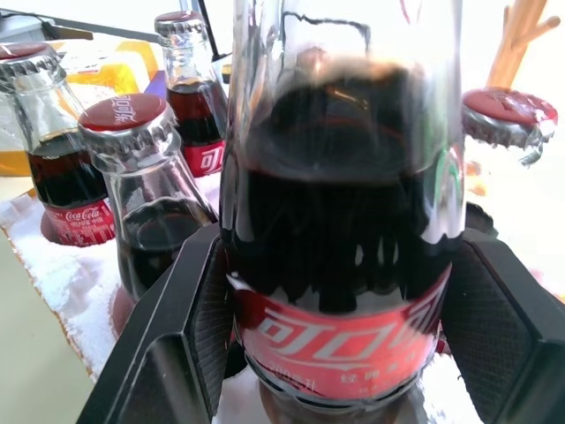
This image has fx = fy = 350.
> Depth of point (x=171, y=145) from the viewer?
Somewhere near 111 mm.
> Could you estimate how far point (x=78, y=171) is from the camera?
It's roughly 175 mm from the lens.
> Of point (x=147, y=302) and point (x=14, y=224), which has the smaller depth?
Point (x=147, y=302).
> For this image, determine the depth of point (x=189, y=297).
Estimated at 62 mm.
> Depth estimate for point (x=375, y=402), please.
Roughly 74 mm from the viewpoint.
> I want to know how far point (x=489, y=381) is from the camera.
65 mm from the camera.
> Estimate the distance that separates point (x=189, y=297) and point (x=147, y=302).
They're about 7 mm apart.
